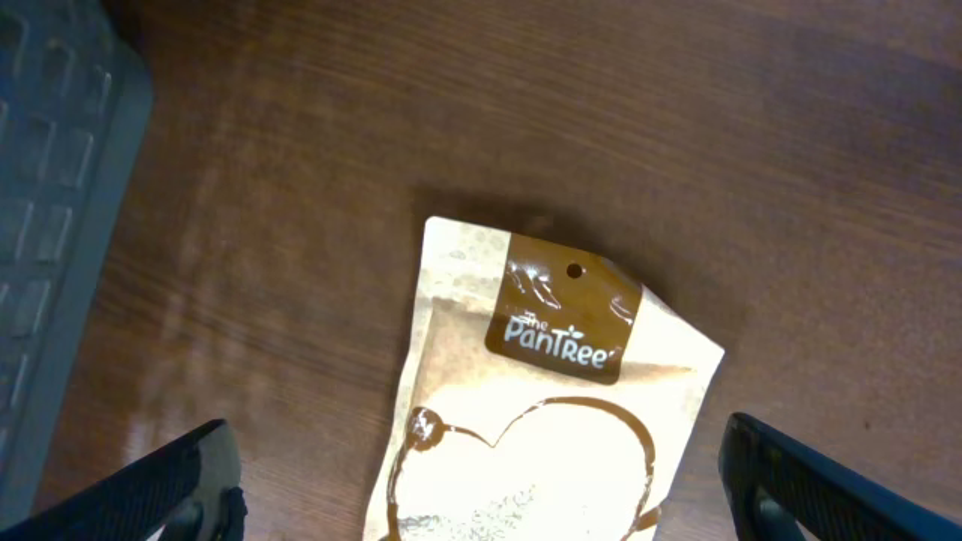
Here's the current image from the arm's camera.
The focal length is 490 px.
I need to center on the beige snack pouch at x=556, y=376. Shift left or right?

right

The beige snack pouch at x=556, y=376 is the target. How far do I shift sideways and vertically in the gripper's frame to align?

right: 3.8 cm / down: 8.4 cm

